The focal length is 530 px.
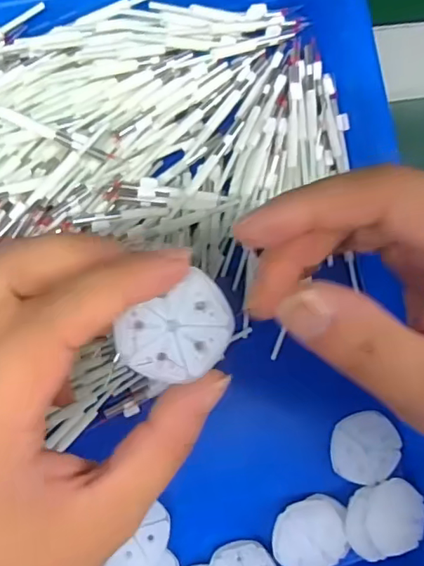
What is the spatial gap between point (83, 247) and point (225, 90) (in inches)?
5.40

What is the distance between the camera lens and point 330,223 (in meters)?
0.17

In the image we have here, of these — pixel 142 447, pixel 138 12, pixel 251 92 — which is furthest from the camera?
pixel 251 92

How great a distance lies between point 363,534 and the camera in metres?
0.27

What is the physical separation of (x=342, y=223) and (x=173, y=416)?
0.271 ft

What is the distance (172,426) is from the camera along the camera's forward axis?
6.77 inches

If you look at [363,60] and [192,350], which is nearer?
[192,350]

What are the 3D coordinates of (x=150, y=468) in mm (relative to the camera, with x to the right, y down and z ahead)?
(-20, 61, 170)

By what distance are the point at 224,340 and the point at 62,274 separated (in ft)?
0.19

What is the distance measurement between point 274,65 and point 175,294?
159mm

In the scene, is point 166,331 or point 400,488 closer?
point 166,331

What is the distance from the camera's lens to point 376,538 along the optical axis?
27.4cm

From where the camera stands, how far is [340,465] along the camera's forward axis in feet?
0.93

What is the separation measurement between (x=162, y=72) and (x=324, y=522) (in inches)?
9.27

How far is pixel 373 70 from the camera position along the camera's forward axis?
0.28m

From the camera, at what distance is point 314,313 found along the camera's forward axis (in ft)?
0.52

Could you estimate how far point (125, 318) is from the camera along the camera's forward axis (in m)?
0.17

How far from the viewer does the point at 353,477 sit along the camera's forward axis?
0.28 meters

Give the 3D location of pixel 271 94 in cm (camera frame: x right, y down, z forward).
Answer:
(2.8, -9.1, 27.3)

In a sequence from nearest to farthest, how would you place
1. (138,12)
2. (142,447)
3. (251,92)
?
(142,447)
(138,12)
(251,92)

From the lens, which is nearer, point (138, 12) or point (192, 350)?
point (192, 350)

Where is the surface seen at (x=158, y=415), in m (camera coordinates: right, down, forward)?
(-0.018, 0.044, 0.173)
